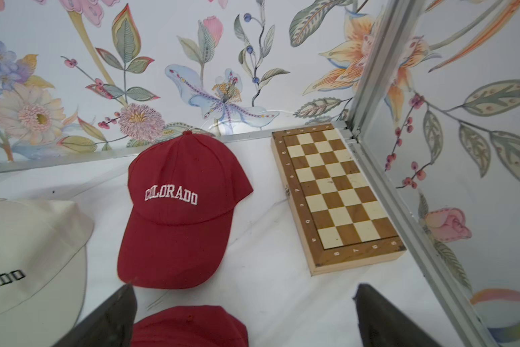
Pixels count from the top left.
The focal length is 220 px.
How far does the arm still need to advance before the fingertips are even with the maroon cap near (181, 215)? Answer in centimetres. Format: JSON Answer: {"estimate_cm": 19.1}
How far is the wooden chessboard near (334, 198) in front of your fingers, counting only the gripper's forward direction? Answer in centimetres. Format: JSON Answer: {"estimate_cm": 22.3}
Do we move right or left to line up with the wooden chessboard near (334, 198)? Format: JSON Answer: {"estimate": "right"}
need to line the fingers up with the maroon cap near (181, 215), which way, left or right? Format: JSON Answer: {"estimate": "left"}
